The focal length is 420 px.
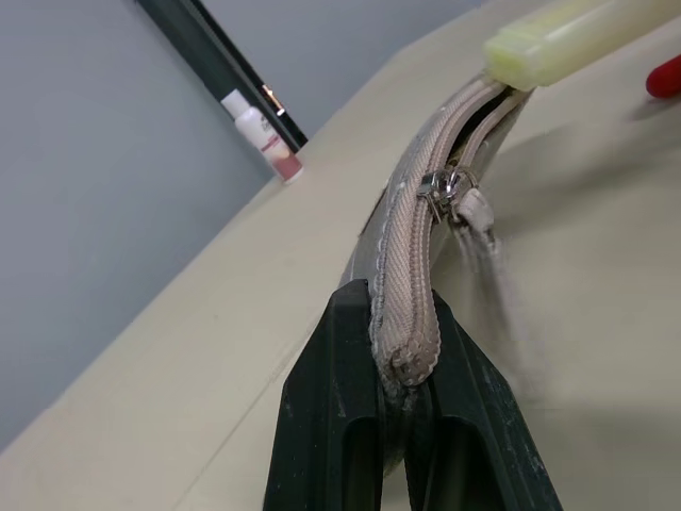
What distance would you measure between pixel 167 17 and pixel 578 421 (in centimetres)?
86.6

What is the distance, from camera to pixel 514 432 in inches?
2.28

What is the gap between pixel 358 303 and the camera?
0.242 feet

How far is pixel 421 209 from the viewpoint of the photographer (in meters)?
0.084

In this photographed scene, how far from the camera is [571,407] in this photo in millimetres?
118

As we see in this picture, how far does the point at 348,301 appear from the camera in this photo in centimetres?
7.4

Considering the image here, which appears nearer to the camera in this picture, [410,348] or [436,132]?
[410,348]

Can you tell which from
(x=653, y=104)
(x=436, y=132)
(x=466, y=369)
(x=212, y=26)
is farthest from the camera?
(x=212, y=26)

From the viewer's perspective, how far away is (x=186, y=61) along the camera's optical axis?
78.0cm

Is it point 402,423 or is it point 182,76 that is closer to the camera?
point 402,423

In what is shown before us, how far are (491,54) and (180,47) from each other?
80.3 cm

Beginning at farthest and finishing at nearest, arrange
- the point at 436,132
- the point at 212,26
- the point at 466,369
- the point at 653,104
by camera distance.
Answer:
the point at 212,26 → the point at 653,104 → the point at 436,132 → the point at 466,369

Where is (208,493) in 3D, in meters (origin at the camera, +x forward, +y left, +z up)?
(0.210, 0.066, -0.120)

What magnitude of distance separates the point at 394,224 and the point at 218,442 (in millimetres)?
208

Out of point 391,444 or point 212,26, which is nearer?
point 391,444

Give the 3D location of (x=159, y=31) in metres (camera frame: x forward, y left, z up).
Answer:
(0.757, 0.328, 0.413)

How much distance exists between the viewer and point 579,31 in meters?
0.108

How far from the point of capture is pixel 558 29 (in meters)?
0.109

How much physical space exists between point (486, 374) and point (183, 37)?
868mm

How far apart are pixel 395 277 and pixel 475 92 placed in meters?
0.072

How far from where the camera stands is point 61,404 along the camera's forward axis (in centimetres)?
47.6

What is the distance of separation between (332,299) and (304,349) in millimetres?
11

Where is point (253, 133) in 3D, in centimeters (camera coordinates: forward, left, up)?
(58.0, 11.8, 17.1)
